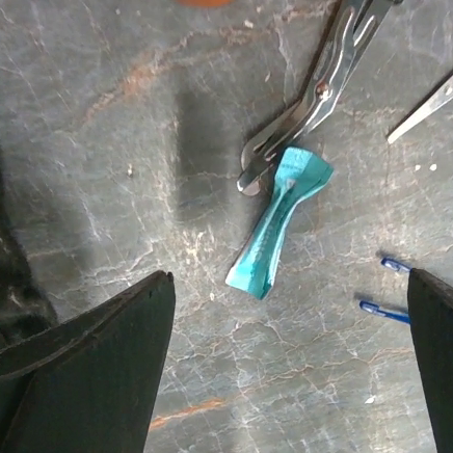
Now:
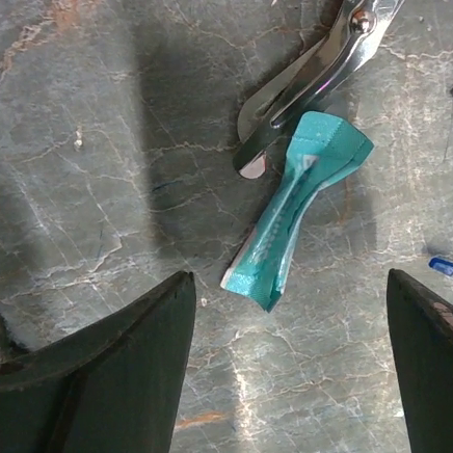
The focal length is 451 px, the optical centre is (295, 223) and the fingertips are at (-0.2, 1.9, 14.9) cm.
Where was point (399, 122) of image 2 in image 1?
[352, 157]
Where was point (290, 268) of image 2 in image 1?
[278, 267]
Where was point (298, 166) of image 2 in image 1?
[283, 187]
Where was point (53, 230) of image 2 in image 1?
[103, 237]
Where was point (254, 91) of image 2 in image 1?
[252, 136]
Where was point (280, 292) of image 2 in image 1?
[269, 288]
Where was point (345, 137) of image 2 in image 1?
[314, 165]
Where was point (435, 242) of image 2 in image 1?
[385, 247]
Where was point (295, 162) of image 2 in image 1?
[281, 184]
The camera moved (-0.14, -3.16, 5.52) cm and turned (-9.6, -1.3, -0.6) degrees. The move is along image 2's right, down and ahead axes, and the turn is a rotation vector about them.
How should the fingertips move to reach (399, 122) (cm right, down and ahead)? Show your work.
In image 1: (352, 157)
Lens distortion: small
Corrected for the turn = (352, 157) rotated by (9.6, 1.3, 0.6) degrees = (366, 77)
Shift in y = 77 − 122 = -45 px
Pixels from centre = 77 − 223 = -146 px
Depth = (focal length × move down − pixels from centre × move ahead) ÷ shift = (451 × (-3.16) − (-146) × 5.52) ÷ (-45) = (-1425.16 − (-805.92)) ÷ (-45) = -619.24 ÷ (-45) = 13.8 cm
Right of the camera = (x − centre x) × depth ÷ focal length = (399 − 295) × 13.8 ÷ 451 = 3.2 cm
Down from the camera = (y − centre y) × depth ÷ focal length = (122 − 223) × 13.8 ÷ 451 = -3.1 cm
From the fingertips = (right, down, depth) − fingertips = (3.2, -3.1, 13.8) − (-0.2, 1.9, 14.9) = (3.4, -5.0, -1.1) cm
Is that point where the fingertips would close? no
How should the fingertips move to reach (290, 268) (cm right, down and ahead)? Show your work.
In image 1: (278, 267)
Lens distortion: small
Corrected for the turn = (278, 267) rotated by (9.6, 1.3, 0.6) degrees = (288, 191)
Shift in y = 191 − 268 = -77 px
Pixels from centre = 191 − 223 = -32 px
Depth = (focal length × move down − pixels from centre × move ahead) ÷ shift = (451 × (-3.16) − (-32) × 5.52) ÷ (-77) = (-1425.16 − (-176.64)) ÷ (-77) = -1248.52 ÷ (-77) = 16.2 cm
Right of the camera = (x − centre x) × depth ÷ focal length = (290 − 295) × 16.2 ÷ 451 = -0.2 cm
Down from the camera = (y − centre y) × depth ÷ focal length = (268 − 223) × 16.2 ÷ 451 = 1.6 cm
From the fingertips = (right, down, depth) − fingertips = (-0.2, 1.6, 16.2) − (-0.2, 1.9, 14.9) = (0.0, -0.3, 1.3) cm
Is that point where the fingertips would close? maybe
